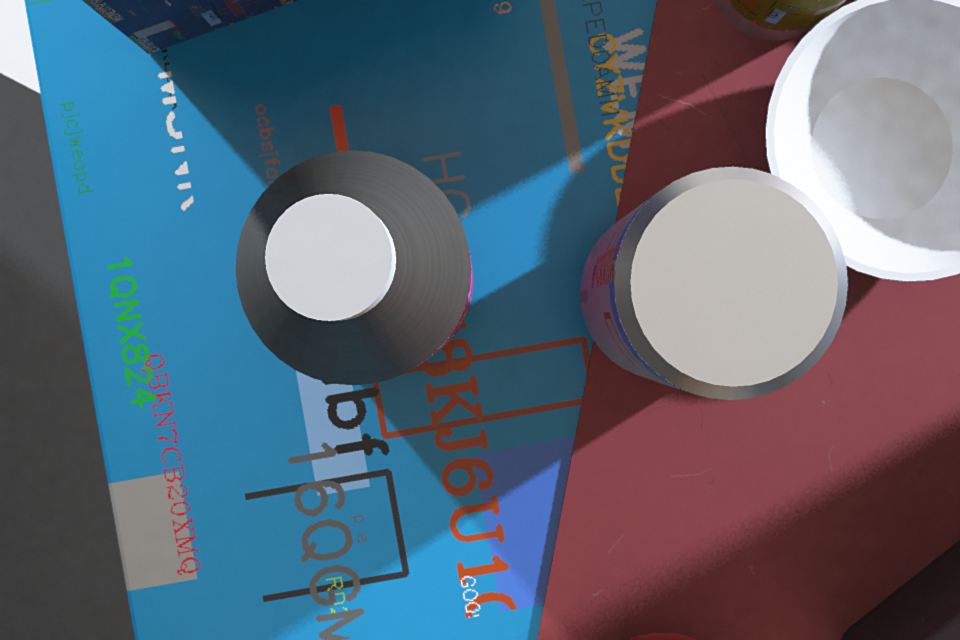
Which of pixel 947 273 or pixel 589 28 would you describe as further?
pixel 589 28

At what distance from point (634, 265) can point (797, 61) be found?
13.7 centimetres

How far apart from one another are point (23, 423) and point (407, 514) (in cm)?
60.0

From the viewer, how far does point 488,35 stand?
1.484 ft

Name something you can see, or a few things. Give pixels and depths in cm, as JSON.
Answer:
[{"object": "can", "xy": [718, 285], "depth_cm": 32.8}, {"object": "bottle", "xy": [354, 268], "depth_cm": 27.7}]

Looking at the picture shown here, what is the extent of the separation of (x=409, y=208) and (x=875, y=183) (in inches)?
8.53

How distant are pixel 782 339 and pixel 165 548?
0.25 m

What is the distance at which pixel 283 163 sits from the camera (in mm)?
452

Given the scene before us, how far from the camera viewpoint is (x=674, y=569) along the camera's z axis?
0.45m

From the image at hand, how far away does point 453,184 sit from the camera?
1.484ft

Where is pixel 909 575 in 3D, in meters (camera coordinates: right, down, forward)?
(0.165, 0.098, 0.450)

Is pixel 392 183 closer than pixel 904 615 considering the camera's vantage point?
Yes

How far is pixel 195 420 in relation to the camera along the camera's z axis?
452 millimetres

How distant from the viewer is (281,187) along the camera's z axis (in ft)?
1.06

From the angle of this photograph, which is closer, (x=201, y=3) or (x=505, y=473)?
(x=201, y=3)

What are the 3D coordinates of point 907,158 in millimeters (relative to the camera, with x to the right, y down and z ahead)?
(162, -61, 446)

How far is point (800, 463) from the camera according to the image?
1.476 ft

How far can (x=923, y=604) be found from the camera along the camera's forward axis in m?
0.39
